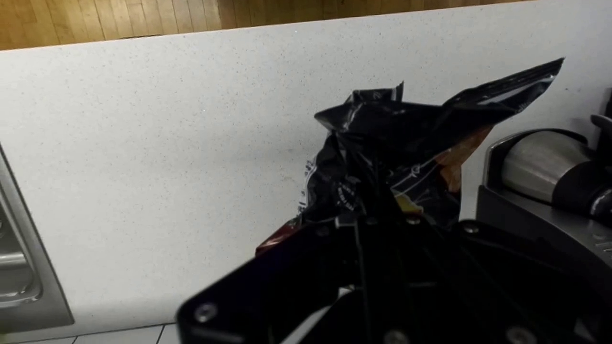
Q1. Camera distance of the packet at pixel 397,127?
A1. around 15.2 cm

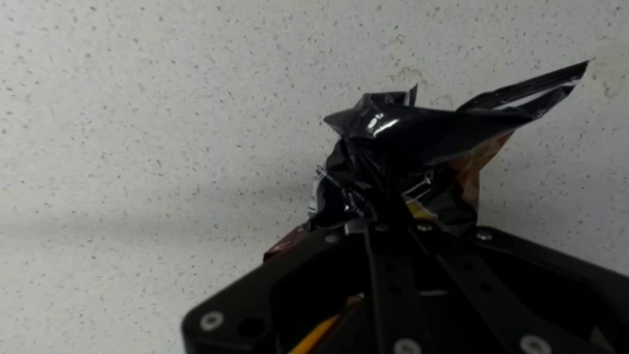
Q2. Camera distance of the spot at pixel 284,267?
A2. around 10.5 cm

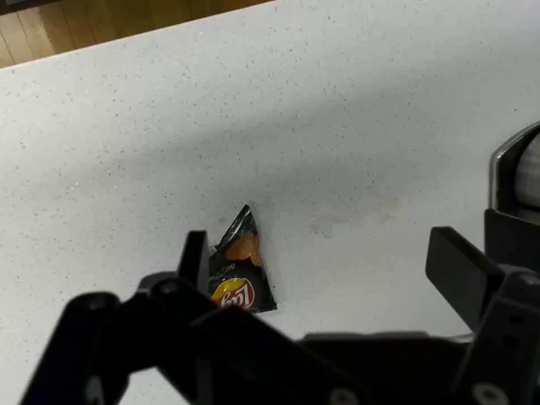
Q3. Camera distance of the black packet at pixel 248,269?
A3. around 51.5 cm

